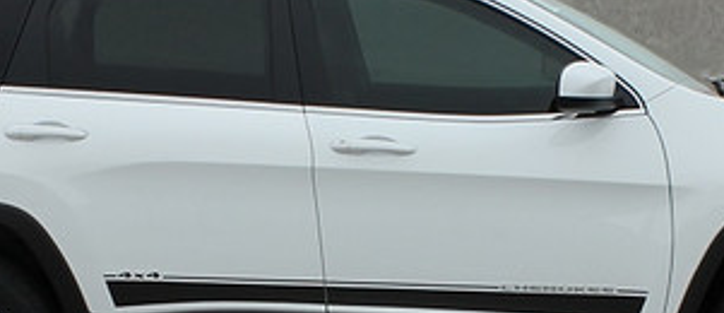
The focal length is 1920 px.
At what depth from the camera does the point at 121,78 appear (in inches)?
238

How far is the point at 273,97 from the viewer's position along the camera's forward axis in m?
6.00

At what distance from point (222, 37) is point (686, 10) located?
1170 cm

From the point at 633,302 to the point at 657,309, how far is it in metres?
0.08

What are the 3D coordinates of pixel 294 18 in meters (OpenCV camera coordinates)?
(-0.21, -0.44, 6.09)

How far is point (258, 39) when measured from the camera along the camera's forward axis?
19.9ft

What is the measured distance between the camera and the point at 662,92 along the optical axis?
5941 mm

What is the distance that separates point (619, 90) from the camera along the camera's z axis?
5.94 meters

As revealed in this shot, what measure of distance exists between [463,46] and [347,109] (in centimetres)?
41

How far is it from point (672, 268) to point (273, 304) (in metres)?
1.23

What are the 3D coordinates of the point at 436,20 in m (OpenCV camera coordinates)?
(0.23, -0.43, 6.01)

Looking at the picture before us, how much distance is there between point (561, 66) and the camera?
599 cm

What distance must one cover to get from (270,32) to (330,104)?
0.32 metres

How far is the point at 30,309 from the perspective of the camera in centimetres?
597

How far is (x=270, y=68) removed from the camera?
6.04 metres

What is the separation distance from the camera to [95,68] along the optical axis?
608 cm

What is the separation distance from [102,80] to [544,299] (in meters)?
1.55

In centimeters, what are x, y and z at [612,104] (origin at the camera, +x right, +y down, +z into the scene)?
(77, -16, 589)
